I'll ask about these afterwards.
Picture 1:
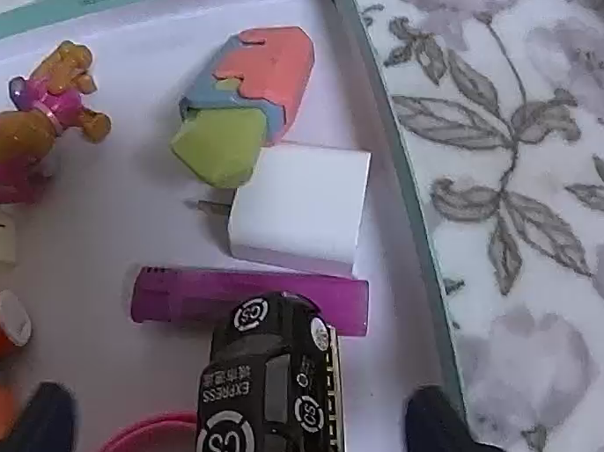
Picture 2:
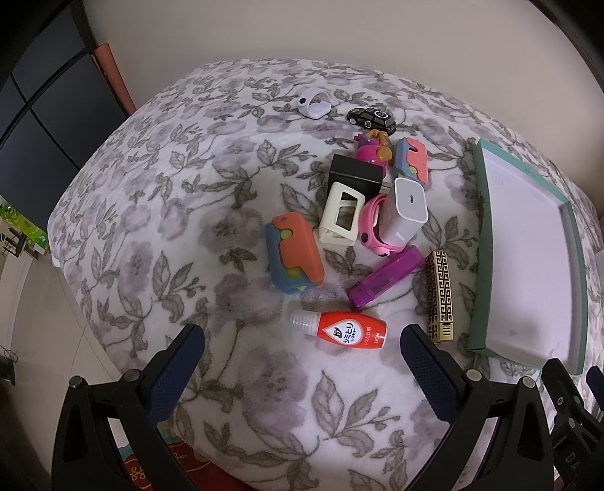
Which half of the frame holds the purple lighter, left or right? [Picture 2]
right
